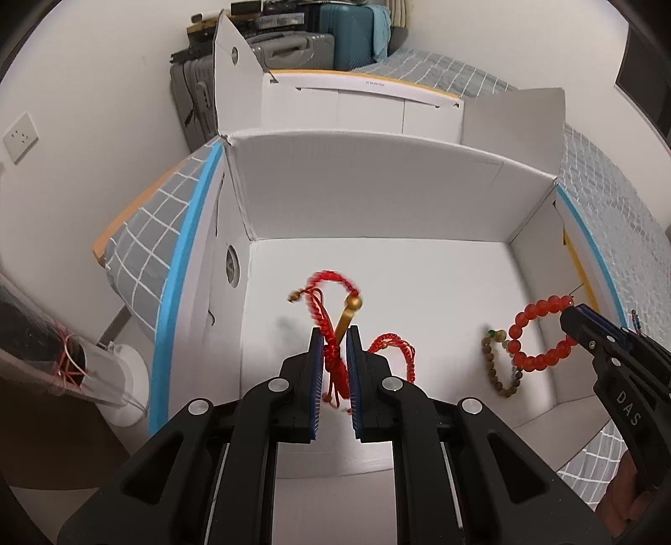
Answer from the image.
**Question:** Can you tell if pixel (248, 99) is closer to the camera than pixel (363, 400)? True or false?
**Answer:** false

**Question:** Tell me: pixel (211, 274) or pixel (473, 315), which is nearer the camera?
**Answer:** Checking pixel (211, 274) against pixel (473, 315), the one with less depth is pixel (211, 274).

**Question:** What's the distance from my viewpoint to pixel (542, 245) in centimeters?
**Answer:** Pixel (542, 245) appears at a camera distance of 22.8 centimetres.

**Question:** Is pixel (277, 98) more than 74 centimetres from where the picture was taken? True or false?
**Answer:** false

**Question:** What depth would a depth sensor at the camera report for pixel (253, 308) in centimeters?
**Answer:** From the viewpoint of this photo, pixel (253, 308) is 22.0 centimetres away.

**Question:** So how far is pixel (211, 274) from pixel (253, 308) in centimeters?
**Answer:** The 3D distance between pixel (211, 274) and pixel (253, 308) comes to 8.1 centimetres.

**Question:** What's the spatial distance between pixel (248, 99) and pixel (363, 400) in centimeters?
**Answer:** The estimated distance from pixel (363, 400) to pixel (248, 99) is 29.8 centimetres.

